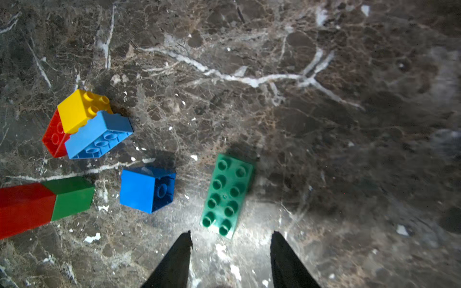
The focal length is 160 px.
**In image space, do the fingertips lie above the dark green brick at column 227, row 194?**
no

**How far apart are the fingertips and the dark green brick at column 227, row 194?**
4.5 centimeters

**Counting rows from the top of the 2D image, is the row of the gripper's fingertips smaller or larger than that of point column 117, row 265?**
smaller

